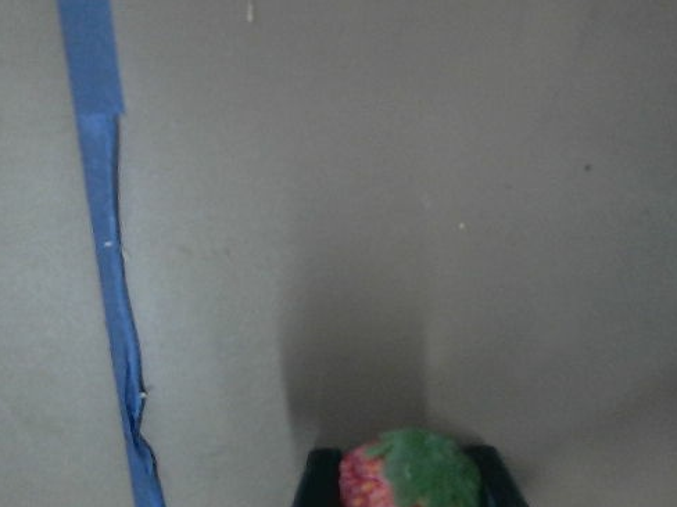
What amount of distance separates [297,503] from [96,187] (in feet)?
0.25

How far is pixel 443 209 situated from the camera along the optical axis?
135mm

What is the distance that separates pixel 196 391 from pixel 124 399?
16 millimetres

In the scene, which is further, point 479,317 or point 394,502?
point 479,317

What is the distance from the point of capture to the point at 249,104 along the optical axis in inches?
5.10

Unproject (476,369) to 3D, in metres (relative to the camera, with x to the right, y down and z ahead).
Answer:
(0.031, 0.026, 0.146)

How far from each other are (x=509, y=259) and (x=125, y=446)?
98 mm

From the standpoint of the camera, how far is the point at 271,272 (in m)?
0.14

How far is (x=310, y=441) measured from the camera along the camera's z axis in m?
0.15

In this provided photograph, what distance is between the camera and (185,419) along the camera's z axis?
15.0 centimetres

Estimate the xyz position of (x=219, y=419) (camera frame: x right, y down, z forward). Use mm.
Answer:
(-27, 38, 150)

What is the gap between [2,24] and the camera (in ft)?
0.41

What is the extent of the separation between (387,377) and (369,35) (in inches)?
2.91

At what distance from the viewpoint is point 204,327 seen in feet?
0.47

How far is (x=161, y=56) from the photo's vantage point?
0.13 metres

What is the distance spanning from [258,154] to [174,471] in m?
0.08

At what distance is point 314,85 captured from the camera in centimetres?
12.8

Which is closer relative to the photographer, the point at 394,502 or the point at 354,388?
the point at 394,502

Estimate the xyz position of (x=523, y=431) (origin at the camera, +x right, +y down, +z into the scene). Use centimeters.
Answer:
(4.3, 4.2, 15.0)

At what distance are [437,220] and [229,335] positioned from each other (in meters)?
0.05

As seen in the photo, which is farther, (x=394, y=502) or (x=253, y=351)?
(x=253, y=351)
